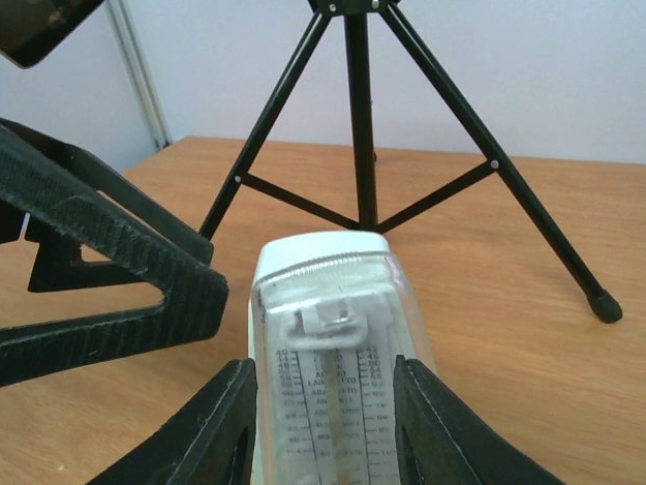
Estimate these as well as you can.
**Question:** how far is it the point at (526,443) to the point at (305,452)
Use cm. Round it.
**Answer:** 21 cm

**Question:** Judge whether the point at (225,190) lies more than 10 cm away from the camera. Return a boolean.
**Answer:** true

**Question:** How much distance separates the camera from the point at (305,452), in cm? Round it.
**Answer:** 10 cm

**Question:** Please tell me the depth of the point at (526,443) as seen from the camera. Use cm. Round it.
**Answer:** 26 cm

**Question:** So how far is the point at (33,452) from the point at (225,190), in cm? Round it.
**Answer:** 23 cm

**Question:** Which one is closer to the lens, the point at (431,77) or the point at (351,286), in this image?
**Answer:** the point at (351,286)

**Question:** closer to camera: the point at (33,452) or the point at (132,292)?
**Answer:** the point at (33,452)

